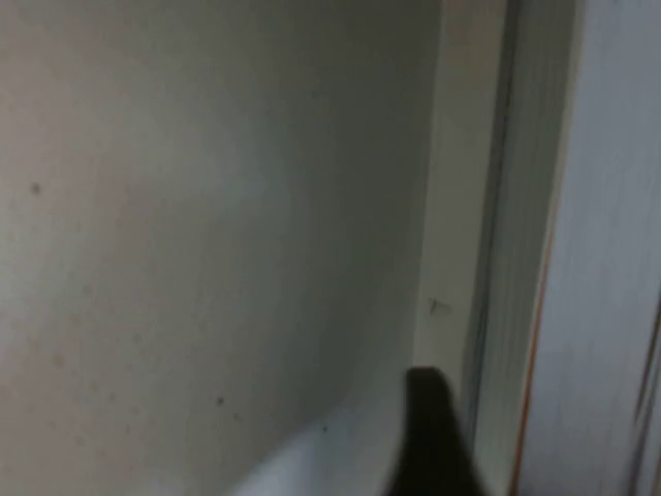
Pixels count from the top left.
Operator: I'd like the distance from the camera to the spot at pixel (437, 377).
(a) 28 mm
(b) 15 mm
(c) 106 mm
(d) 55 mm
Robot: (c)
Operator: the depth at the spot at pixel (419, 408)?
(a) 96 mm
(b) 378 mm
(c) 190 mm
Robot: (a)
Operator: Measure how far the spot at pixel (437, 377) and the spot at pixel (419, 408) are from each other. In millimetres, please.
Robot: 12 mm
